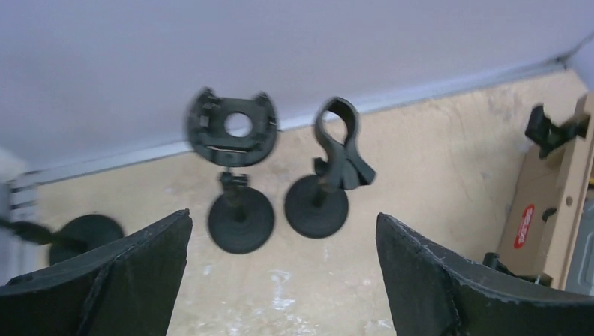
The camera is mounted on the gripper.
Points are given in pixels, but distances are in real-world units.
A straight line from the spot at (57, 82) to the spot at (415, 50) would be 52.8 cm long.
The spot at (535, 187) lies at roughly 50.9 cm from the camera.
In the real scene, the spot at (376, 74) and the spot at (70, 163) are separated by 55.7 cm, point to point.
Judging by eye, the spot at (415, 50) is 54.3 cm from the camera.
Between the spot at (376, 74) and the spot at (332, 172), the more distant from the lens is the spot at (376, 74).
